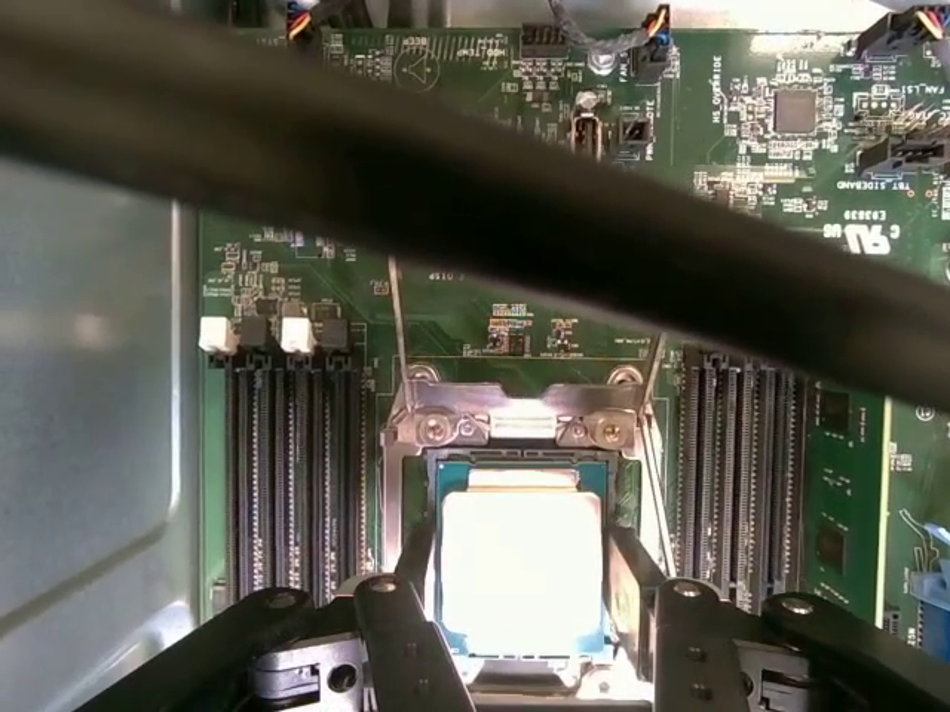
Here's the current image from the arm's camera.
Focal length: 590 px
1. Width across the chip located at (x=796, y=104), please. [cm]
1.1 cm
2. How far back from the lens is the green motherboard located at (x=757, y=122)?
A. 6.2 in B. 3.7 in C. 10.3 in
A
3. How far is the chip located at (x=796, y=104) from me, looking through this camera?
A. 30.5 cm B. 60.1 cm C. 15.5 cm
C
